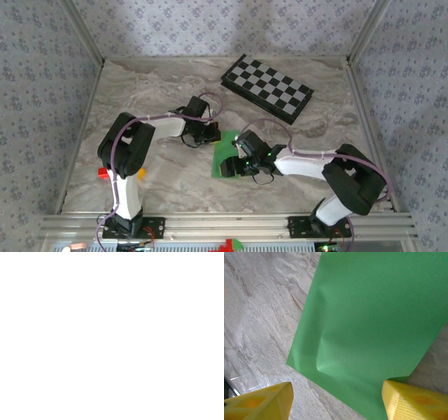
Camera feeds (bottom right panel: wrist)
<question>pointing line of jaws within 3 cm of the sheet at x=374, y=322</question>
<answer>No</answer>
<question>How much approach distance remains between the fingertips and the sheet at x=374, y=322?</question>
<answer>Around 18 mm to go.</answer>
